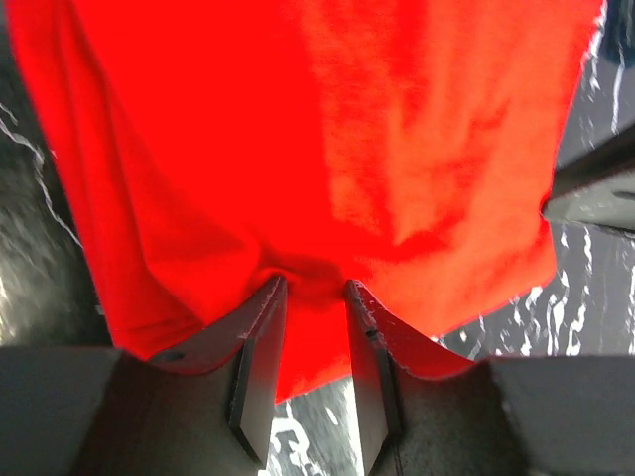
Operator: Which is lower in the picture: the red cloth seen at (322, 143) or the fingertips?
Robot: The fingertips.
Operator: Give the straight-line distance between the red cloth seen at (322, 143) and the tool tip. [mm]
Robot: Approx. 57 mm.
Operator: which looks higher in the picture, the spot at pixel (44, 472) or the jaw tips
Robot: The jaw tips.
